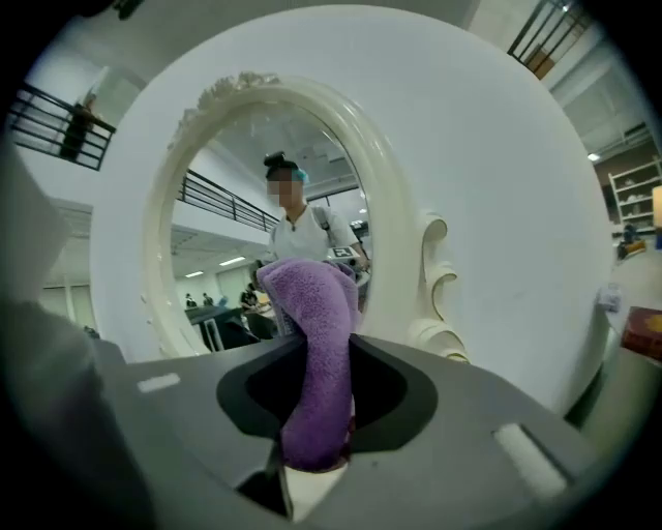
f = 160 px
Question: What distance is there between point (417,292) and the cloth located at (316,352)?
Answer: 0.13 m

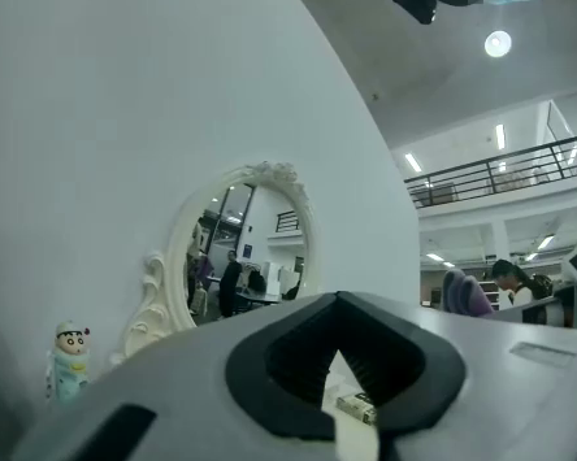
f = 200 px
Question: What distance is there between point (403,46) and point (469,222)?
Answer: 3.68 m

